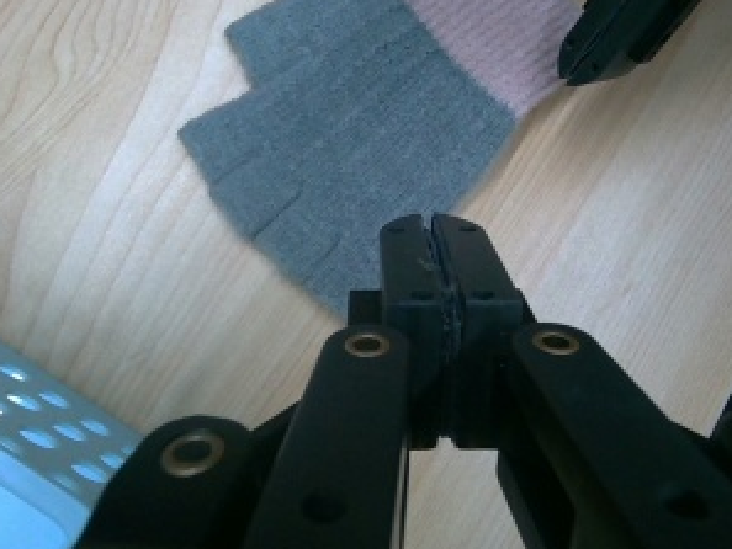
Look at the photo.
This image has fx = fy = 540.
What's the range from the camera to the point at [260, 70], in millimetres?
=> Around 204 mm.
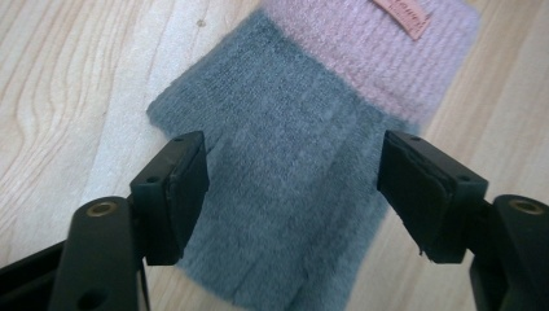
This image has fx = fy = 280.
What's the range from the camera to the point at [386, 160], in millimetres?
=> Around 100 mm.
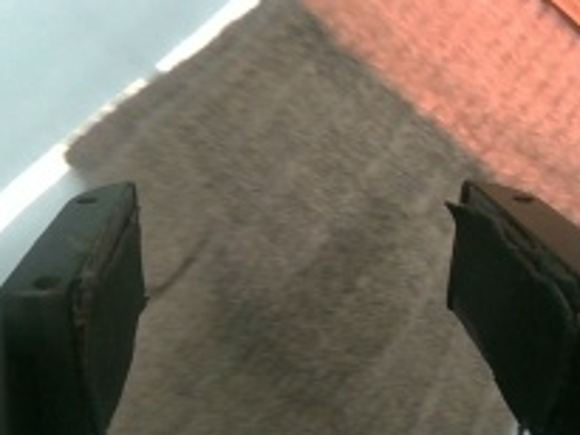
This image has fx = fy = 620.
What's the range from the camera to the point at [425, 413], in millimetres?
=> Around 145 mm.
